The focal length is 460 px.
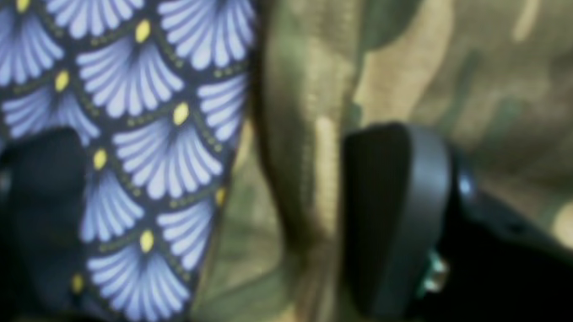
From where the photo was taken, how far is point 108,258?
0.135 m

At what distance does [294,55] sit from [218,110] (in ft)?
0.121

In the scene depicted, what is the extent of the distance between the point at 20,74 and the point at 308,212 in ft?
0.325

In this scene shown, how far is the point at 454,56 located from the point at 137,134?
86 millimetres

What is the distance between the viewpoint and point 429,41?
0.111 meters

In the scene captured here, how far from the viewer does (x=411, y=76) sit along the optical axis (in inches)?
4.42

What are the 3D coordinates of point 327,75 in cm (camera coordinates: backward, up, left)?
(-10.6, 1.9, -0.8)

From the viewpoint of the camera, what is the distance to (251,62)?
0.131m

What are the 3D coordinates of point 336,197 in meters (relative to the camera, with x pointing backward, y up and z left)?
(-0.104, -0.008, -0.010)

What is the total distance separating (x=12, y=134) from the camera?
0.134 meters

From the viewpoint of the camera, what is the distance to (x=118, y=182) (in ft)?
0.439

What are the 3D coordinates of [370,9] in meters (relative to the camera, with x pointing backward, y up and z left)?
(-0.109, 0.034, -0.018)

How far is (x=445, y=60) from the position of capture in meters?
0.112

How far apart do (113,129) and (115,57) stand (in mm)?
21

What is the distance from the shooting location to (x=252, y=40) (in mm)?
131

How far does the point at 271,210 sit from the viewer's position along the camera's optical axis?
13.1cm

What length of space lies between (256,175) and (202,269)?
0.033 metres

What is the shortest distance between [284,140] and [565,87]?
6.2cm
